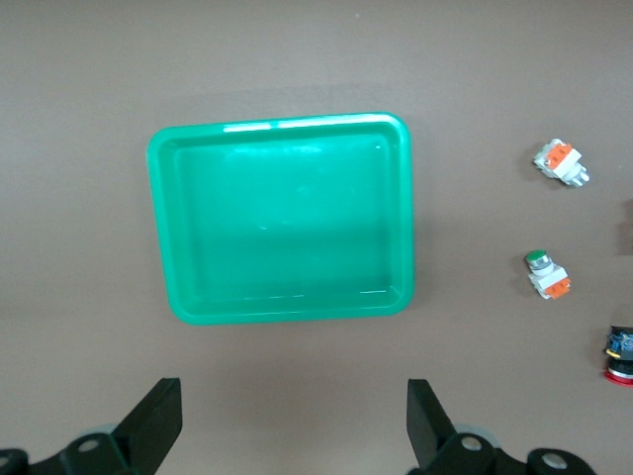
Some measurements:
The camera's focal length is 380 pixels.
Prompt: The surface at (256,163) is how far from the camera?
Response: approx. 50.8cm

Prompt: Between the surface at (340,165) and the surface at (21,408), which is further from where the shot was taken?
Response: the surface at (21,408)

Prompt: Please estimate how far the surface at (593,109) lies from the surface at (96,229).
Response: approx. 68.3cm

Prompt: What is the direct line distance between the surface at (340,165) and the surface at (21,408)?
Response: approx. 61.1cm

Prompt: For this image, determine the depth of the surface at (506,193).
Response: approx. 51.2cm

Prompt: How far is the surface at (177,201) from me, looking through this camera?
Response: approx. 51.7cm

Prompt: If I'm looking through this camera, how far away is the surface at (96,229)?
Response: approx. 53.1cm

